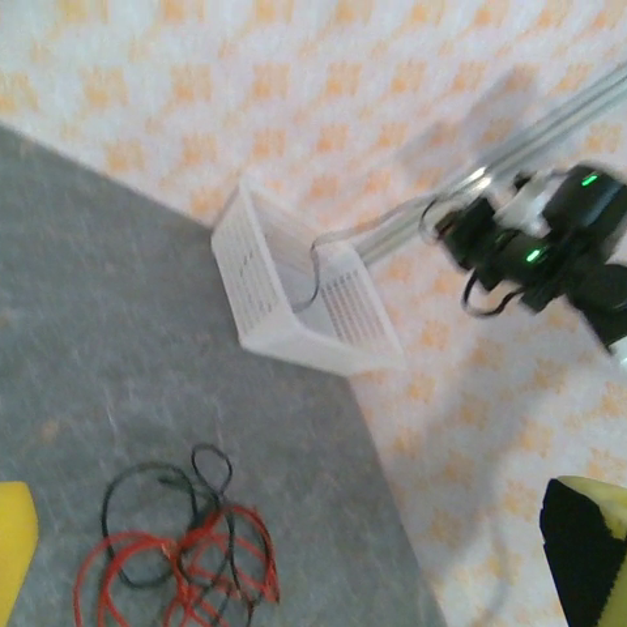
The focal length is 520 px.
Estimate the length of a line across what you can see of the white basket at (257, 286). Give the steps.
True span: about 36.8 cm
Edge pixels: (211, 242), (403, 364)
Apparent span = sqrt((403 - 211)^2 + (364 - 242)^2) = 227 px
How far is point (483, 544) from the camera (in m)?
0.762
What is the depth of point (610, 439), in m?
0.697
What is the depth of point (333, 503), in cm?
65.8
